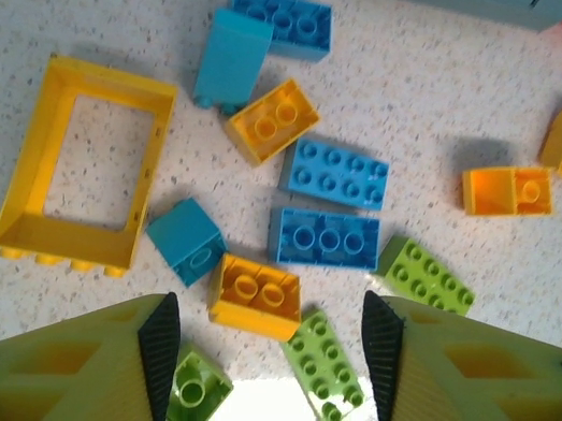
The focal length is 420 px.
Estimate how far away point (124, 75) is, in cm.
21.3
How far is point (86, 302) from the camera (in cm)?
22.5
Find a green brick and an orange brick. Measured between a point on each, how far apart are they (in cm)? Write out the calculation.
Green brick: at (326, 362), depth ≈ 24.9 cm
Orange brick: at (257, 295), depth ≈ 23.0 cm
Offset across the image ≈ 6.1 cm
Depth offset = 24.9 - 23.0 = 1.9 cm
Distance = √(offset across the image² + depth offset²) = √(6.1² + 1.9²) = 6.4 cm
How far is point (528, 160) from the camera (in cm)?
32.3
